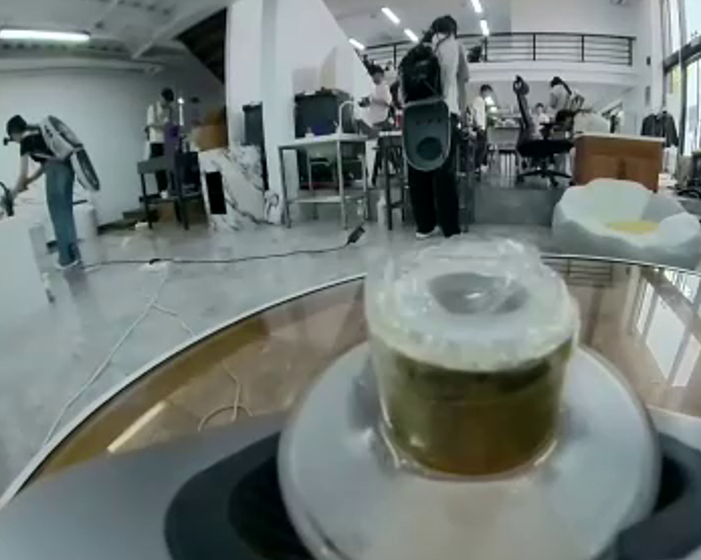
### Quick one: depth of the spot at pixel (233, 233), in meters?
3.17 m

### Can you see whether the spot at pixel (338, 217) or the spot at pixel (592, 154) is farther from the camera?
the spot at pixel (338, 217)

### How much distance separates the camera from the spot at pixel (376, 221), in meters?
2.93 m

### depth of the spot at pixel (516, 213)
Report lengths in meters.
2.41 m

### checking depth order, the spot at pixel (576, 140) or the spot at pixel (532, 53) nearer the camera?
the spot at pixel (576, 140)

